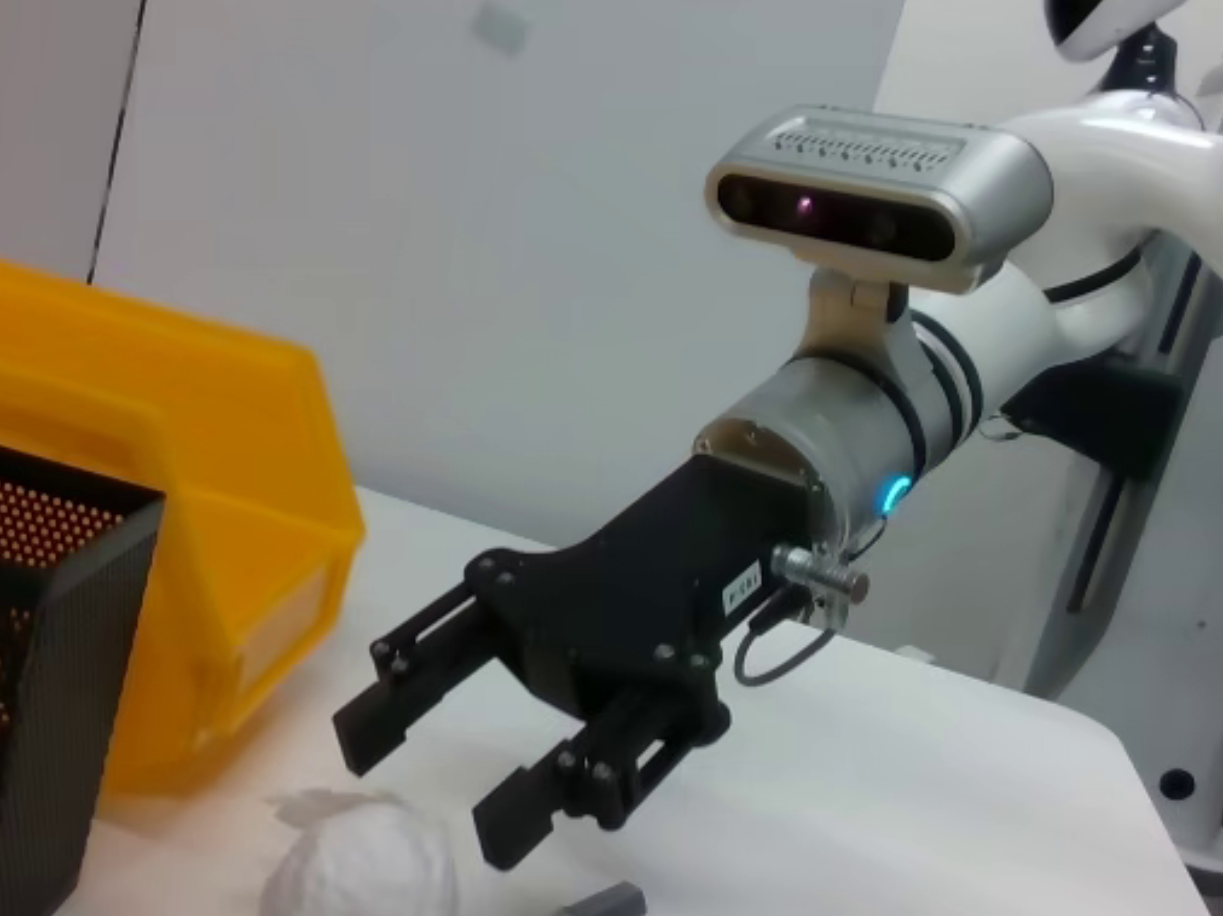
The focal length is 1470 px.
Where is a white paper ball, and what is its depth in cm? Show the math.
Location: (361, 902)
Opposite edges: (262, 897), (455, 897)
Apparent size = 455 - 262 = 193 px
Actual size ≈ 4.8 cm
Distance from the camera = focal length · actual size / apparent size = 1470 · 4.8 / 193 = 36.6 cm
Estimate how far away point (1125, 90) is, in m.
1.920
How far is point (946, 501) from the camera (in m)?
2.555
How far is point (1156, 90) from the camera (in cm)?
190.3
